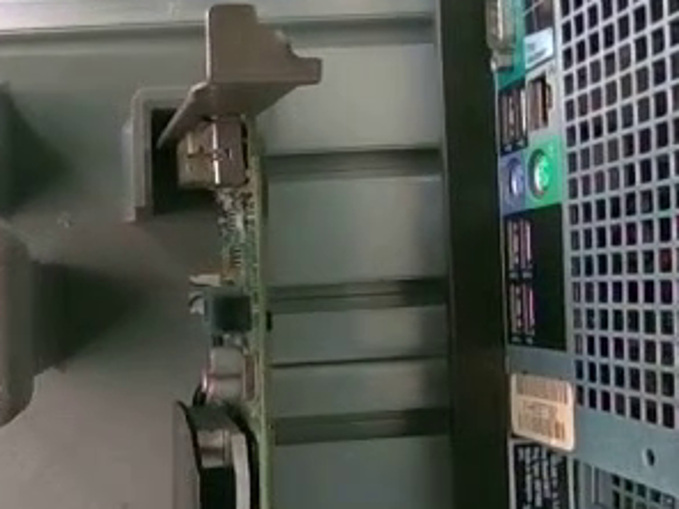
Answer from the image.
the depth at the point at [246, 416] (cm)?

Depth: 19.3cm.

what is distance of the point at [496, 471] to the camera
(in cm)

Somewhere near 26.8cm.

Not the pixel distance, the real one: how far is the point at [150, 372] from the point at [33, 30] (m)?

About 0.108m.

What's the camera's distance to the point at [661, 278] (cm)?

I'd estimate 19.1cm.

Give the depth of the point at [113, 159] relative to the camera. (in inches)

About 10.3in.

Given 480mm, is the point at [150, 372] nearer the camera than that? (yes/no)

Yes

